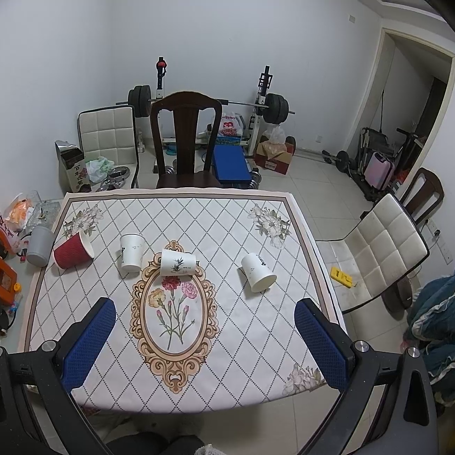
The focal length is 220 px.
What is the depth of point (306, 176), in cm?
229.3
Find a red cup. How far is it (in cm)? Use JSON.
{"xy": [72, 249], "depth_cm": 51.8}
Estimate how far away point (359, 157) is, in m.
2.343
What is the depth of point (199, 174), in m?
1.465
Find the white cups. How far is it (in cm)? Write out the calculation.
Pixel: (177, 263)
Opposite edges: (160, 262), (196, 265)
Span in the image = sqrt((196 - 160)**2 + (265 - 262)**2) = 36 px
Real span ~ 9.3 cm
Distance = focal length * real span / span in the image = 220 * 9.3 / 36 = 56.8 cm
